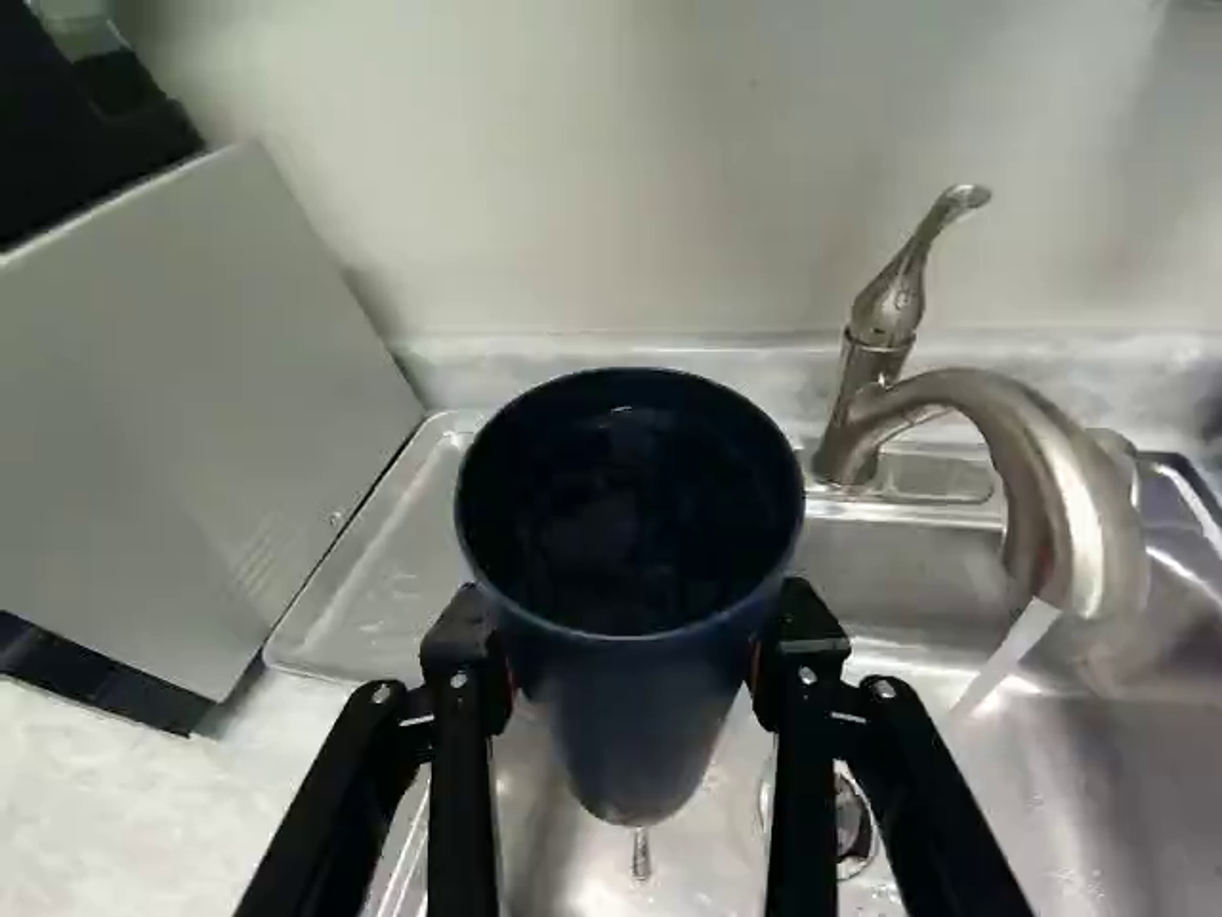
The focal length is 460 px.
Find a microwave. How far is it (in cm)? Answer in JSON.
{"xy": [209, 423], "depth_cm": 33.3}
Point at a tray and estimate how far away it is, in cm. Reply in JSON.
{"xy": [382, 572], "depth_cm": 44.8}
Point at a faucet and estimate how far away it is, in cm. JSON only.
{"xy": [1039, 478], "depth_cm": 19.0}
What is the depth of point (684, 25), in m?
0.310
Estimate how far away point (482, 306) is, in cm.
51.2
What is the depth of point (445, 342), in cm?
54.5
